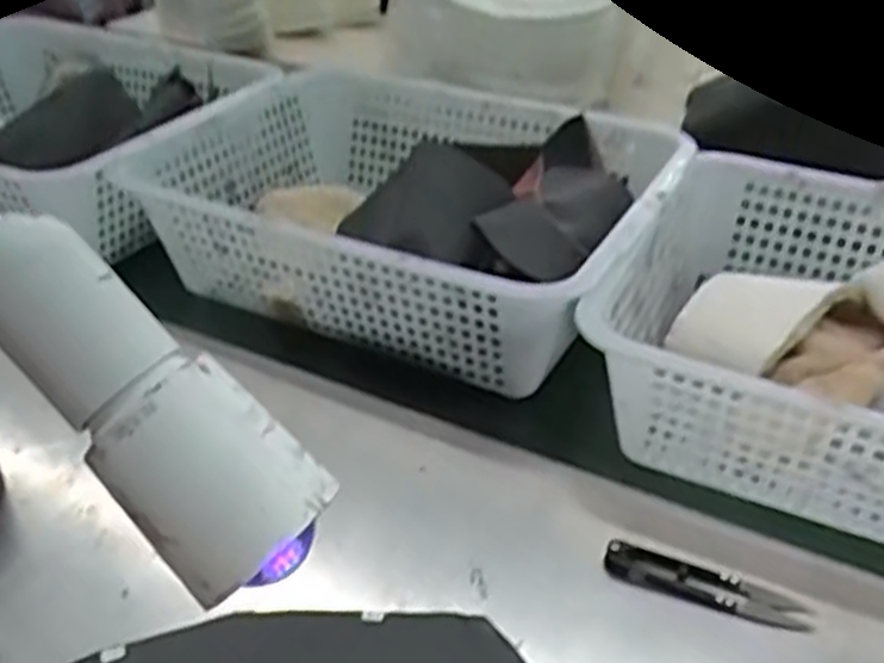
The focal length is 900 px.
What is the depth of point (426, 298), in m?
0.668
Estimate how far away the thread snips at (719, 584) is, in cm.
46.3
